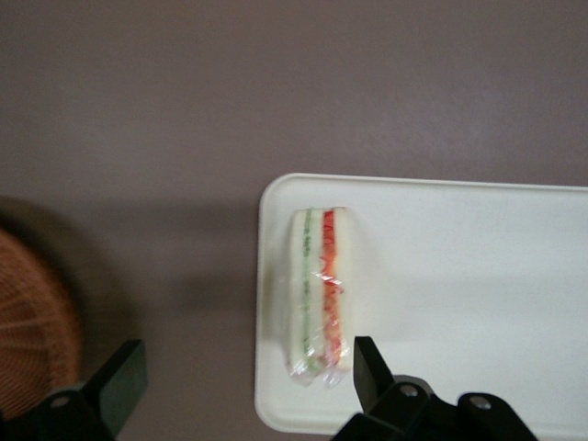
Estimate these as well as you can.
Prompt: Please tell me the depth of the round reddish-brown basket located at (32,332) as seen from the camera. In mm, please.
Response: Roughly 361 millimeters.

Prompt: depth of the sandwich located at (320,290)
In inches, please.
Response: 11.3 inches.

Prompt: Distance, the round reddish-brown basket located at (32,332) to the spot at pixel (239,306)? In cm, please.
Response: 21.2 centimeters

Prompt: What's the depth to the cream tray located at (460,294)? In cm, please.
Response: Looks like 35.6 centimeters.

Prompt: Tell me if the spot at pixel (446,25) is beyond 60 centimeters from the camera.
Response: no

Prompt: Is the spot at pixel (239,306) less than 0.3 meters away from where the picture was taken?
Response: no

